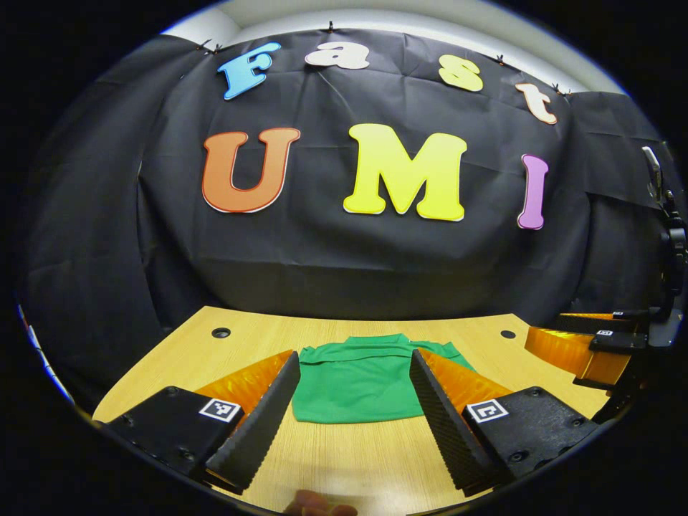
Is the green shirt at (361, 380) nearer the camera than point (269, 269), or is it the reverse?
green shirt at (361, 380)

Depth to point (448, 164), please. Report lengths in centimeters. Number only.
55.5

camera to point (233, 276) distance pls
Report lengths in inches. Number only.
25.0

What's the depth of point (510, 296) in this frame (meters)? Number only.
0.634

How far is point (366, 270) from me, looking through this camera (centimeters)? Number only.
61.5

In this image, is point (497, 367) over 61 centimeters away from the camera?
No.

